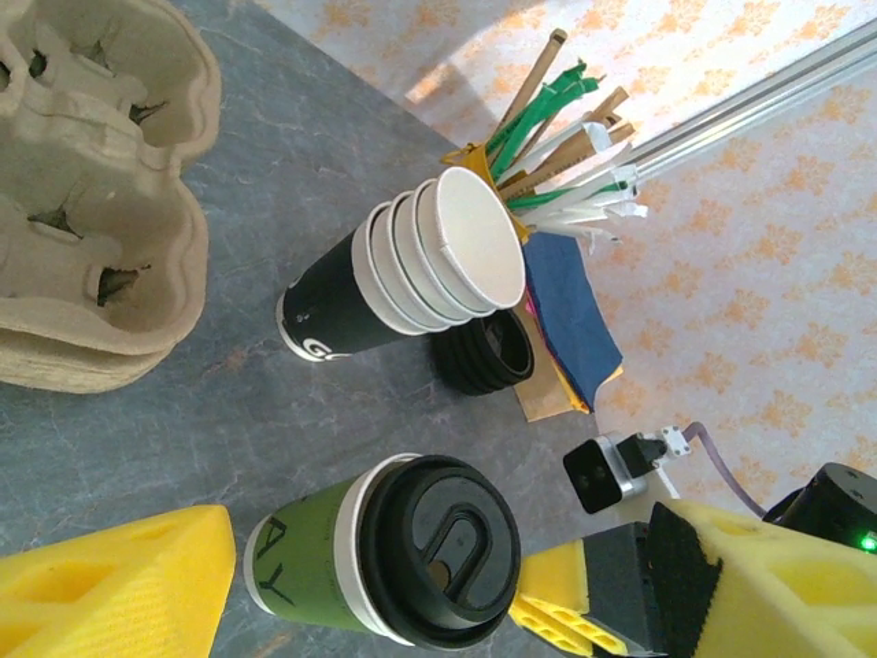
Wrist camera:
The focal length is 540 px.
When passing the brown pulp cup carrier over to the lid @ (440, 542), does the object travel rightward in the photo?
yes
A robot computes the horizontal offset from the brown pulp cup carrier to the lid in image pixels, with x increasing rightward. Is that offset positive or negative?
positive
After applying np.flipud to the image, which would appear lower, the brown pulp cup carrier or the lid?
the brown pulp cup carrier
